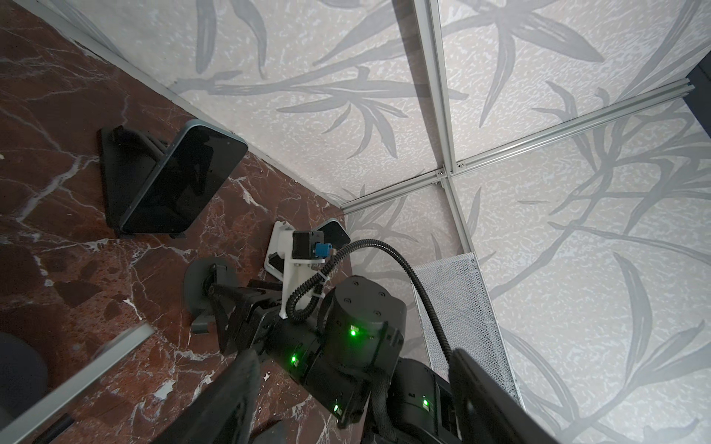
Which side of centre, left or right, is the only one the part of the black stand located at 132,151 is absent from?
Right.

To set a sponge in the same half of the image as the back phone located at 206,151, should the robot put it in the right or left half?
Left.

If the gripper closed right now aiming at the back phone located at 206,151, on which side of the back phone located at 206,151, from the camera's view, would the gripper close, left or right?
Right.

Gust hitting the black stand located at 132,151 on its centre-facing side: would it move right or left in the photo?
Left.

